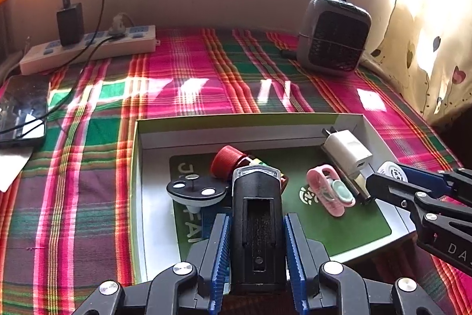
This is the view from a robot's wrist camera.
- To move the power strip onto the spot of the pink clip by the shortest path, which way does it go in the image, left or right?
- right
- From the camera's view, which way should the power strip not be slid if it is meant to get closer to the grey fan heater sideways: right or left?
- left
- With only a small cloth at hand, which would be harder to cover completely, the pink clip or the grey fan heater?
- the grey fan heater
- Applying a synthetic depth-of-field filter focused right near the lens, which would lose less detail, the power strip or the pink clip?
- the pink clip
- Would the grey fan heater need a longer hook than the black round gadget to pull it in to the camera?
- yes
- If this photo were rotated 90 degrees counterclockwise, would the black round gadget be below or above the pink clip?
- below
